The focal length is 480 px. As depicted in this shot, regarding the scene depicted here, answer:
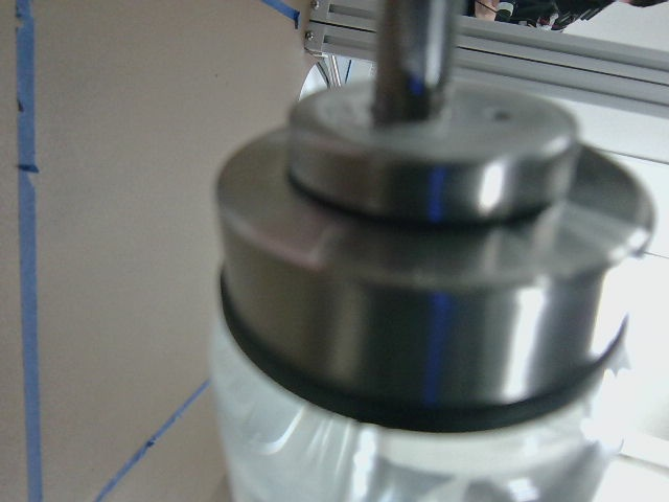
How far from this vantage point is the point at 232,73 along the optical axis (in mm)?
418

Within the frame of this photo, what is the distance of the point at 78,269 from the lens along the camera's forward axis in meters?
0.292

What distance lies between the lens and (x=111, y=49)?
0.272 metres

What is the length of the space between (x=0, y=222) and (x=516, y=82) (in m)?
0.477

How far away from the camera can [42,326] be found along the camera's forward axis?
0.899ft

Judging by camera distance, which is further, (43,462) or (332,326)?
(43,462)

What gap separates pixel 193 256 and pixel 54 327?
0.521 feet

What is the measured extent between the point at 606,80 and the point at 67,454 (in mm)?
577

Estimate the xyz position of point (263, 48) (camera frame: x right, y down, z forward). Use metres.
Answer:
(-0.069, -0.193, 0.465)

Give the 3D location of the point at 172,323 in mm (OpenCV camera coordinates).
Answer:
(-143, 65, 426)

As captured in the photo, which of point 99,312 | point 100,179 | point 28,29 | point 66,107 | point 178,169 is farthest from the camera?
point 178,169

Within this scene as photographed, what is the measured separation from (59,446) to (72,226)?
0.486ft

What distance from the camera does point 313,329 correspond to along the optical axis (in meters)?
0.259

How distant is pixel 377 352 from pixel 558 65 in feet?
1.325

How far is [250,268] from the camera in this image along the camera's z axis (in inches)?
11.19

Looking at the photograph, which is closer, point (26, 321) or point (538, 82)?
point (26, 321)

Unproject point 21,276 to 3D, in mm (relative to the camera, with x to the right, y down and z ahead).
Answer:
(-163, 14, 250)

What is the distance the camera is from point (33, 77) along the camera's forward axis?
22.8 cm

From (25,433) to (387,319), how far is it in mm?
221

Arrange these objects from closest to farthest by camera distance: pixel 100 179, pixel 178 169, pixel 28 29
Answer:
pixel 28 29, pixel 100 179, pixel 178 169

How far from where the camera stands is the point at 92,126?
273 millimetres

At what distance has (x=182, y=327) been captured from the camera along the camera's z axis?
44.6 cm
